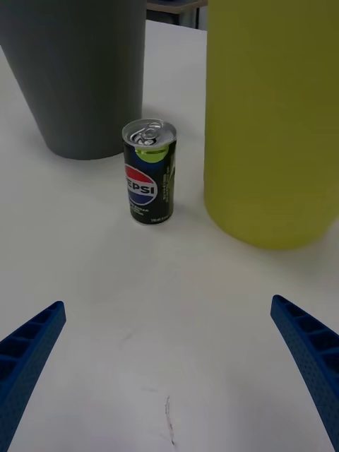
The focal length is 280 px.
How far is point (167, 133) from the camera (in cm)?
25.9
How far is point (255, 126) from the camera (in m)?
0.20
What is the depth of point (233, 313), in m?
0.25
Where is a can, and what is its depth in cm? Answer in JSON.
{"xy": [148, 152], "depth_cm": 24.8}
